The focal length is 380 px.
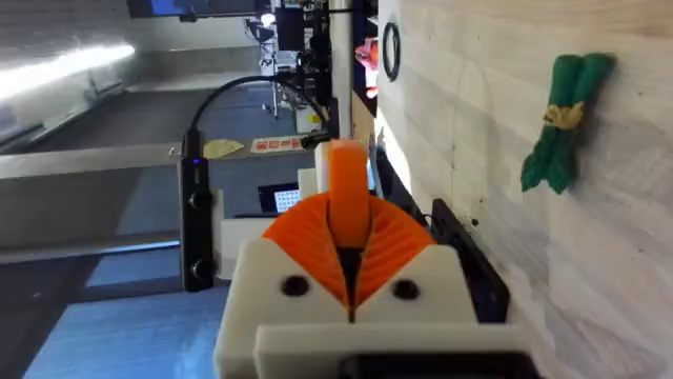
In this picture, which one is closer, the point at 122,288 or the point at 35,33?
the point at 122,288

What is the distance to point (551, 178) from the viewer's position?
0.274 meters

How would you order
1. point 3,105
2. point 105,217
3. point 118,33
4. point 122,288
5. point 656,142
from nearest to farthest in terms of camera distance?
point 656,142, point 122,288, point 105,217, point 3,105, point 118,33

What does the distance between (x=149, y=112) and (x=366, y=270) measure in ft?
20.861

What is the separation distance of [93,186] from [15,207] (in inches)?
26.25

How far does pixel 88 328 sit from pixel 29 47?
13.541 feet

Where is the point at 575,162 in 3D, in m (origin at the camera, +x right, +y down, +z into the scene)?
(0.165, -0.015, 0.270)

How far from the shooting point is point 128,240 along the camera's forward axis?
3410 mm

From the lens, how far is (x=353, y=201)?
0.592 feet

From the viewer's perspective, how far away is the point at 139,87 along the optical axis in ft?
21.639

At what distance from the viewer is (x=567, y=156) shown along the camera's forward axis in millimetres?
267

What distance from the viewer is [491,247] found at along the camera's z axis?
1.334 ft

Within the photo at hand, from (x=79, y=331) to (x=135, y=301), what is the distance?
390 mm

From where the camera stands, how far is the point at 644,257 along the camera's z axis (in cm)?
22.2

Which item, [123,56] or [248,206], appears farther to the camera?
[123,56]

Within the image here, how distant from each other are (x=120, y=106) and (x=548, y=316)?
6.757 meters

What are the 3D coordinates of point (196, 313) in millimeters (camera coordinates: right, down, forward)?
(-1112, 990, 2949)

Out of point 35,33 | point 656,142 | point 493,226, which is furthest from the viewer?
point 35,33

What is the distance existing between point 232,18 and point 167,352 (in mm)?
5440

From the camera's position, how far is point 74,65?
533.2 cm

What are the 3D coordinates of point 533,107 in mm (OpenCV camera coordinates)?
(157, -62, 314)

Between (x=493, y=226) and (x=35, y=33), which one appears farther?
(x=35, y=33)

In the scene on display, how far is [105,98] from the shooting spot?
20.420ft
